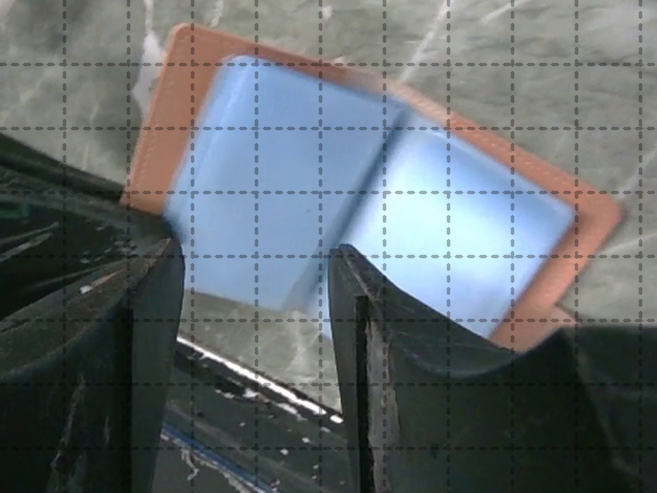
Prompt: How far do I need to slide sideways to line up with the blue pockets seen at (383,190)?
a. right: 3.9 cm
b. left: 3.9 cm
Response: a

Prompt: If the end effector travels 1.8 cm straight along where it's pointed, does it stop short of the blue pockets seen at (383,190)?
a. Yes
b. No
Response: a

